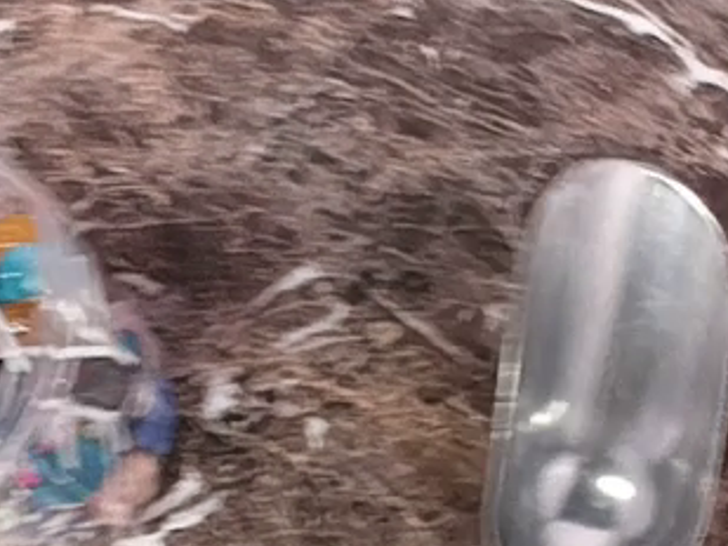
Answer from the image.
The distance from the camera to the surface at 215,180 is 27 centimetres.
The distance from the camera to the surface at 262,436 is 23 centimetres.
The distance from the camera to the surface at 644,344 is 19 centimetres.
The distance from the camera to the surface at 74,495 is 18 centimetres.
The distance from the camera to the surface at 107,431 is 19 centimetres.
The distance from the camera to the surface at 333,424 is 23 centimetres.
